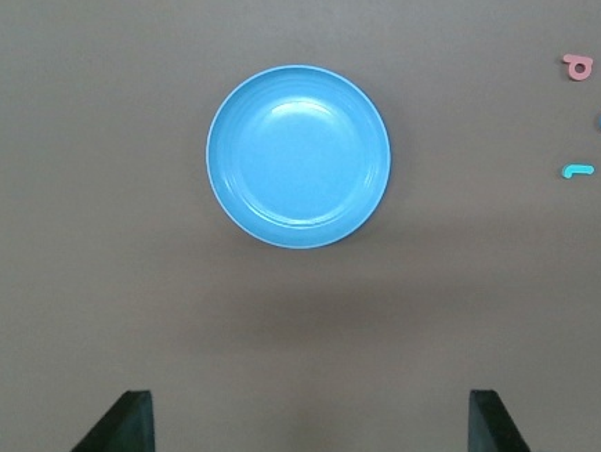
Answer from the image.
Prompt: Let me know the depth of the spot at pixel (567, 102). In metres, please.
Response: Roughly 0.556 m

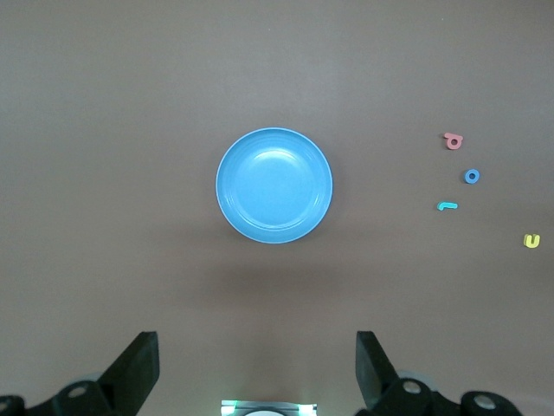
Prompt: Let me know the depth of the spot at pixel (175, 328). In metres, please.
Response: Roughly 0.647 m

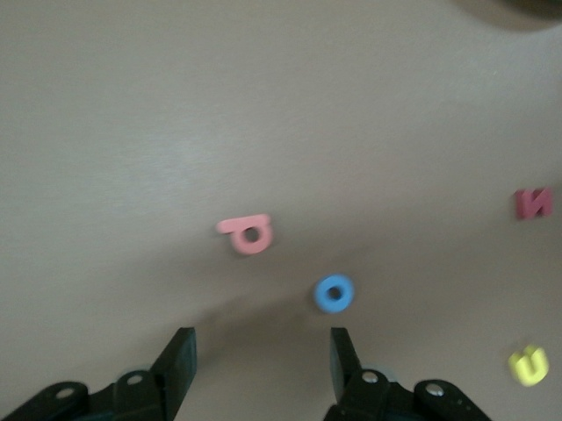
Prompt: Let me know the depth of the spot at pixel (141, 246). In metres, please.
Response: Roughly 0.218 m

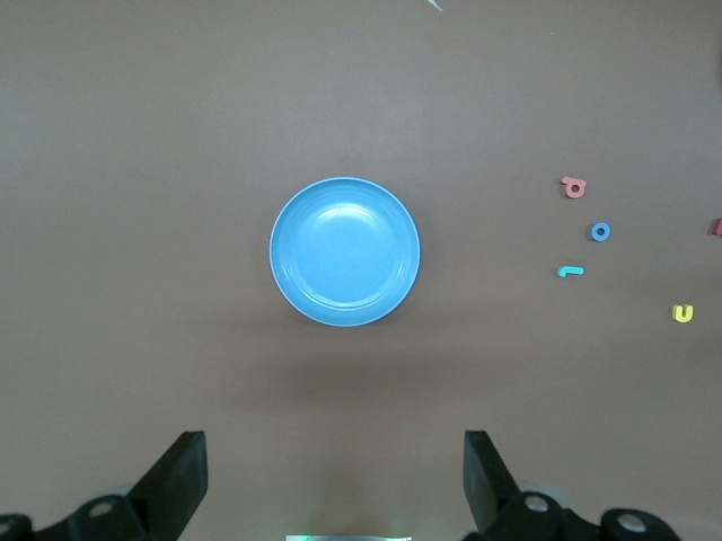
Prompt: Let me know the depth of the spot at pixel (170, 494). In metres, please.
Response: Roughly 0.123 m

